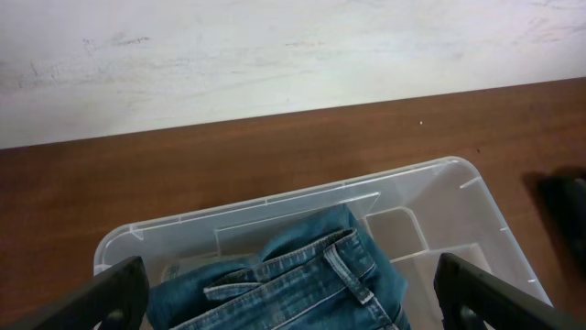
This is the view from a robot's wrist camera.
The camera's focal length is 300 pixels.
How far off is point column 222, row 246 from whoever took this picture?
roughly 343 millimeters
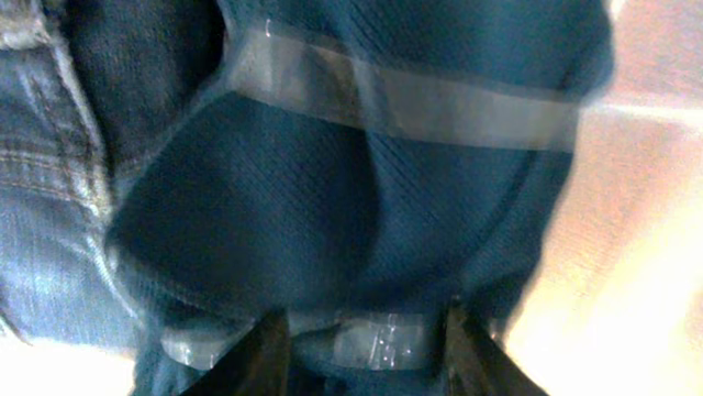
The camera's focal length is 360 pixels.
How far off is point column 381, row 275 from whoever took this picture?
roughly 100 millimeters
